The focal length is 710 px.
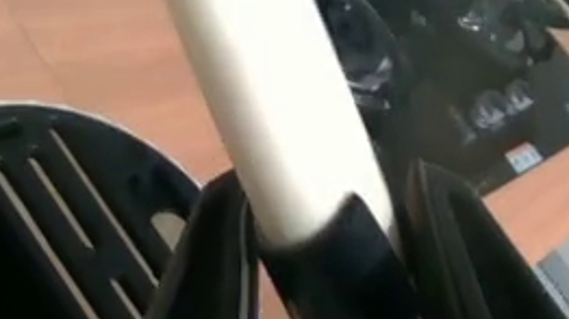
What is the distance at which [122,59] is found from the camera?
570 mm

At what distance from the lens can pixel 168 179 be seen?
0.866 ft

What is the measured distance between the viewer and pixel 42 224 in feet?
0.739

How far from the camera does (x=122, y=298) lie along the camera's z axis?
226 mm

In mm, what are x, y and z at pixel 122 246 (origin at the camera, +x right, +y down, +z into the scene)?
(-55, 30, 237)

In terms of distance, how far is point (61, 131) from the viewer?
0.810 feet

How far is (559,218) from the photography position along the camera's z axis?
81.2 cm

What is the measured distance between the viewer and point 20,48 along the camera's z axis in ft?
1.715

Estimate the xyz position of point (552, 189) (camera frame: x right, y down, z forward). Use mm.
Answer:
(317, 37, 837)

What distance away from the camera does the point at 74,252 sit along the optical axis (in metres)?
0.225

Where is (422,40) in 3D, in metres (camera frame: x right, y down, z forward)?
(0.151, -0.130, 0.796)

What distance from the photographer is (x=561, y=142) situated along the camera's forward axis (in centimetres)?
90.7
